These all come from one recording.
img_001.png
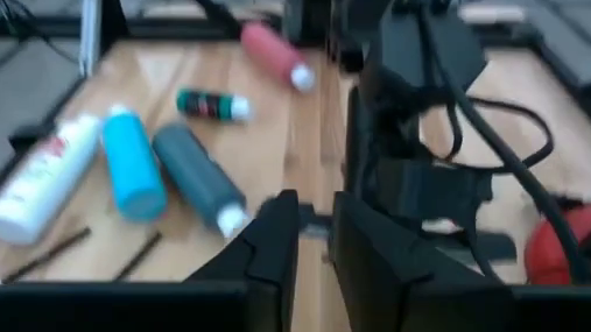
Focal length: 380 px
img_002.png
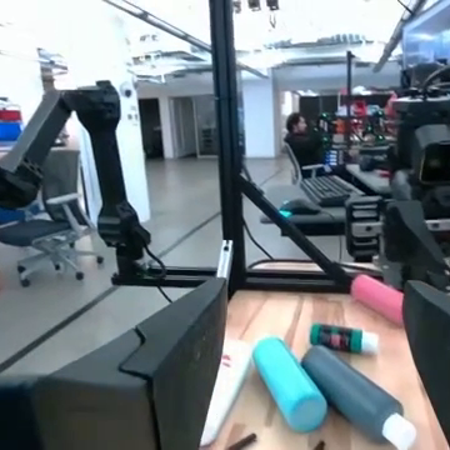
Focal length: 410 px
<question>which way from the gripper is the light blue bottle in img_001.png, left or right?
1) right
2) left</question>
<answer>2</answer>
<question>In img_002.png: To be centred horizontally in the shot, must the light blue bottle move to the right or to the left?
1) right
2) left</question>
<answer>2</answer>
